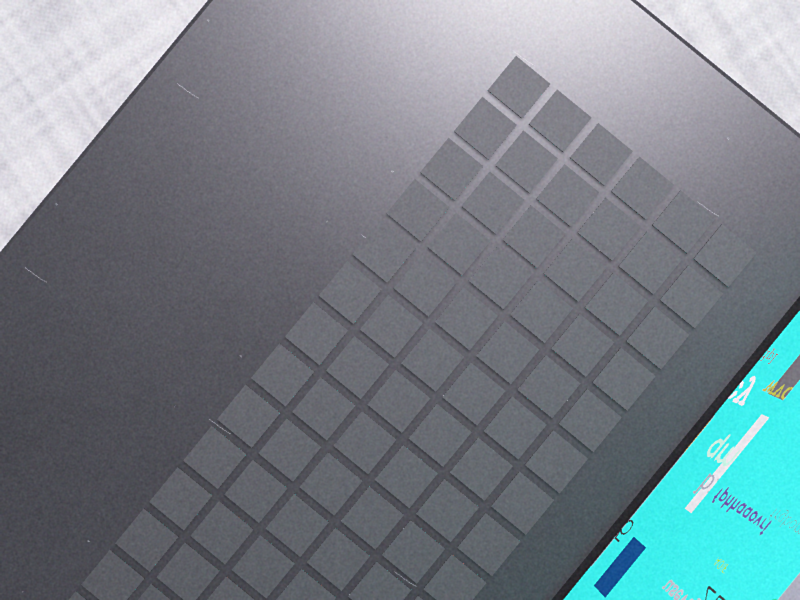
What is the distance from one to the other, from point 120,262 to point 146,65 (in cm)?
7.4

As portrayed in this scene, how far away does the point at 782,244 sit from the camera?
47.8 cm

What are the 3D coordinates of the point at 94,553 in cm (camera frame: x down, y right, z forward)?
(9.0, -10.9, 47.6)

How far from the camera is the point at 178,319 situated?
1.567 feet

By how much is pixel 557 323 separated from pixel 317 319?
8.6 centimetres

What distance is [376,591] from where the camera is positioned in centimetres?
47.5

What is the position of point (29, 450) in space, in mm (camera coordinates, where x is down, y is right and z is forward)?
(54, -132, 477)

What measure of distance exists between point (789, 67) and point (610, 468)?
0.528 feet

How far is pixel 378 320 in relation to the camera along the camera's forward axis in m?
0.48

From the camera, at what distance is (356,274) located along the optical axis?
0.48m

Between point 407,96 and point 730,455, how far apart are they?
168mm

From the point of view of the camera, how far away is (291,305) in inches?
18.80

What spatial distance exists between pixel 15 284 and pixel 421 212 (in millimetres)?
147

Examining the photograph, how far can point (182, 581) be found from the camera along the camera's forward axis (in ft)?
1.56

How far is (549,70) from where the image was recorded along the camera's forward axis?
0.48 metres

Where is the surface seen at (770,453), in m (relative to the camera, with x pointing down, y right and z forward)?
(0.048, 0.117, 0.421)

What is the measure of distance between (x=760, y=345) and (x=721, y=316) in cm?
1.7

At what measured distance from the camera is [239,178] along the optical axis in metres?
0.48
